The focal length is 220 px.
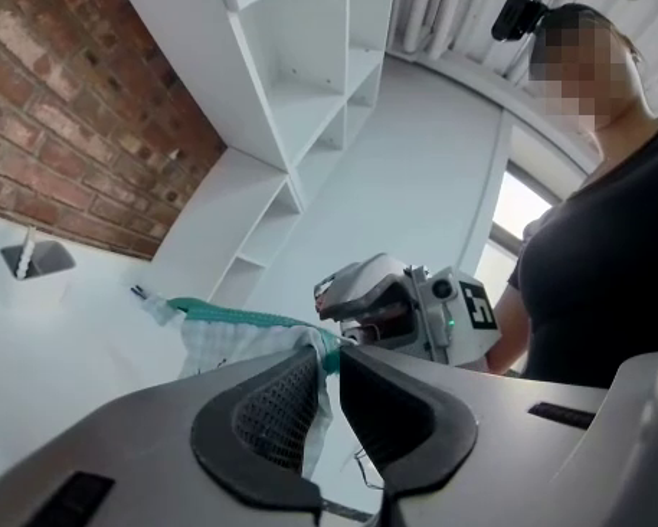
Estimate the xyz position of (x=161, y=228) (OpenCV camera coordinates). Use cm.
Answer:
(-55.4, -10.7, 61.0)

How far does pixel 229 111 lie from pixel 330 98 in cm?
34.0

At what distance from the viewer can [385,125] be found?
1081 mm

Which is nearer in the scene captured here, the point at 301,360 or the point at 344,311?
the point at 301,360

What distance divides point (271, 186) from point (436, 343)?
1.720ft

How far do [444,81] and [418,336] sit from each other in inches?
72.35

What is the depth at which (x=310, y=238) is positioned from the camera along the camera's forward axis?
0.978 meters

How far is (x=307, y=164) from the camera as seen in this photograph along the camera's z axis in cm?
84.6

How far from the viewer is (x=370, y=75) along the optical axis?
712 mm

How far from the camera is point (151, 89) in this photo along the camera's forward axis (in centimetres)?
32.6

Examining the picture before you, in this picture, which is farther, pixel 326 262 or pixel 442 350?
pixel 326 262

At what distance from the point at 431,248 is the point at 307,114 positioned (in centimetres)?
79.0

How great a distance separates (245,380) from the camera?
7.3 cm

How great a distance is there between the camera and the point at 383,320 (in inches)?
8.00

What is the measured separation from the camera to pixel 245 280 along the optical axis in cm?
79.1

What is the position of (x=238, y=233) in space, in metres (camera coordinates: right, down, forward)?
(-0.234, -0.074, 0.533)

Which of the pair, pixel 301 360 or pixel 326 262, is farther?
pixel 326 262
